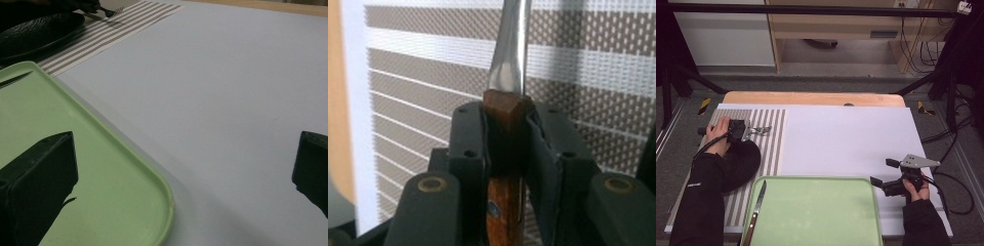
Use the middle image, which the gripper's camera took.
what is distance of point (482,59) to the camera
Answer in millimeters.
135mm
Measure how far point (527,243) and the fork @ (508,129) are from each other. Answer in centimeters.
6.5cm
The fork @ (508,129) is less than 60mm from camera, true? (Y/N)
N
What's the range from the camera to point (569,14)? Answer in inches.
4.2in
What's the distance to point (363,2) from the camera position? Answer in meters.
0.179m
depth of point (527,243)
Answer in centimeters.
13.8cm
